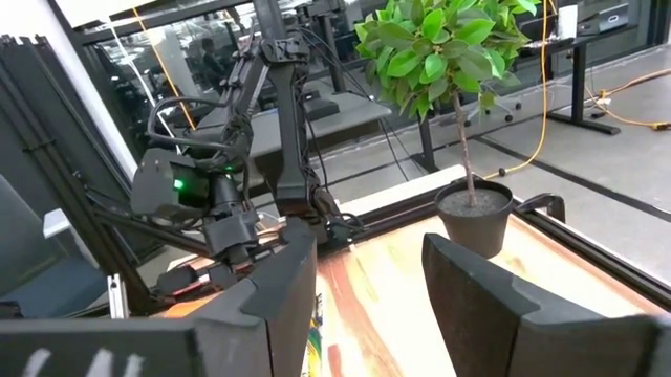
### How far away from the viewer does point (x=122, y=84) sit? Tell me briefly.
Approximately 3.42 metres.

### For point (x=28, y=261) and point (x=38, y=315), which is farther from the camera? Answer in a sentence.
My answer is point (x=28, y=261).

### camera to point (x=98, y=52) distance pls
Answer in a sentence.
Point (x=98, y=52) sits about 3.29 metres away.

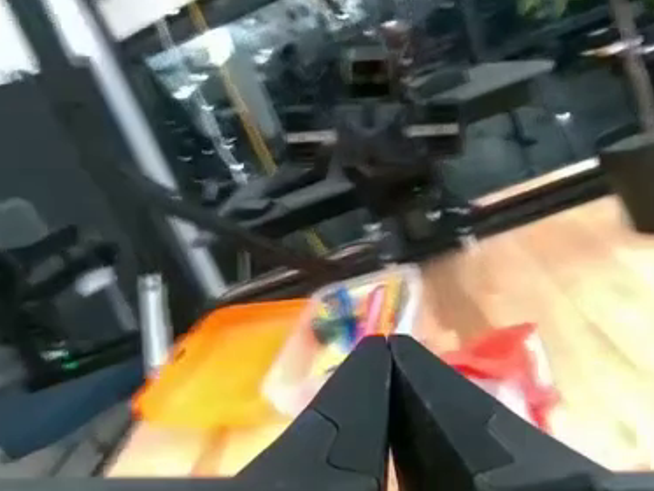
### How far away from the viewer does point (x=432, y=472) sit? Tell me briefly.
Approximately 0.07 metres.

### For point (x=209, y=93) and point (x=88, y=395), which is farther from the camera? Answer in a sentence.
My answer is point (x=209, y=93).

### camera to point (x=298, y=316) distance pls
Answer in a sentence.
Point (x=298, y=316) sits about 0.70 metres away.

